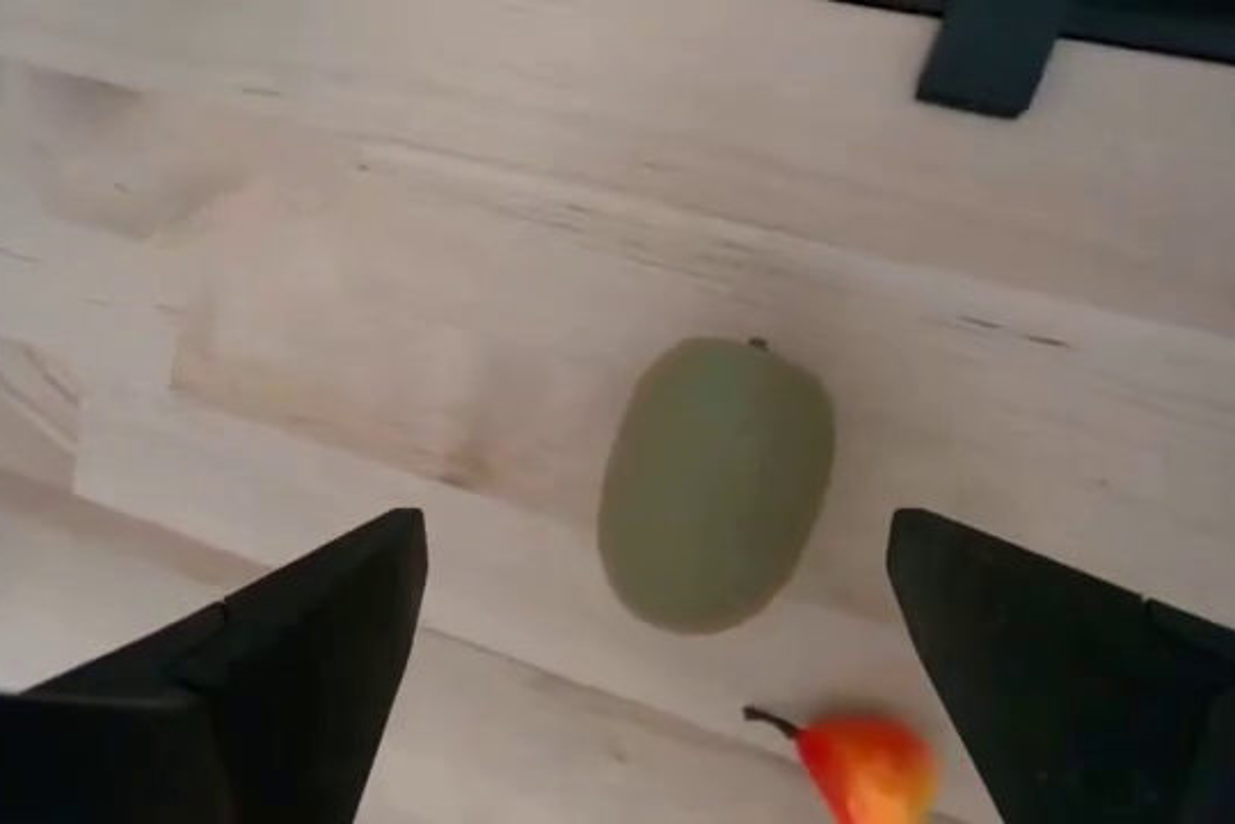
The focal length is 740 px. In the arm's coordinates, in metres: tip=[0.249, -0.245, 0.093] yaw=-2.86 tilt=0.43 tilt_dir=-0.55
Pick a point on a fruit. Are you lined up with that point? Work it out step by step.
Fruit: pixel (714, 488)
Going straight down, the gripper lands at: (715, 500)
Offset right in the picture ≈ 0.000 m
Offset up in the picture ≈ 0.003 m
Picture right, in the arm's axes = (cos(yaw), sin(yaw)) = (cos(-2.86), sin(-2.86)) = (-0.961, -0.278)
Picture up, in the arm's axes = (-sin(yaw), cos(yaw)) = (0.278, -0.961)
Move = offset right * picture right + offset up * picture up = 0.000 * (-0.961, -0.278) + 0.003 * (0.278, -0.961) = (0.001, -0.003) m
Target = tip + move = (0.249, -0.245) + (0.001, -0.003) = (0.250, -0.248) m
Length of the move = sqrt(0.001^2 + (-0.003)^2) = 0.003 m
Lined up (within 0.02 m)? 0.003 < 0.02, so yes
